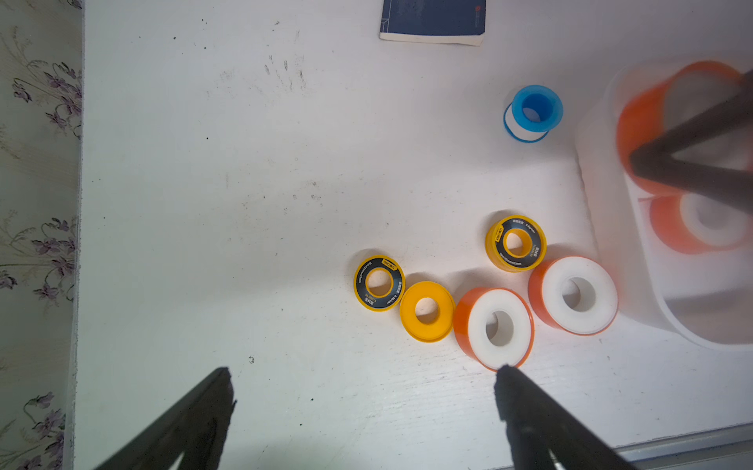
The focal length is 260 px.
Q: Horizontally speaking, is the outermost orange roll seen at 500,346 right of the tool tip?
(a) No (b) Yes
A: (b) Yes
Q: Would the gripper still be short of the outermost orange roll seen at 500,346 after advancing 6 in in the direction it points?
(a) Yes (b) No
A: (b) No
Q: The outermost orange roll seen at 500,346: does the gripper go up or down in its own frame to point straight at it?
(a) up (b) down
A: (b) down
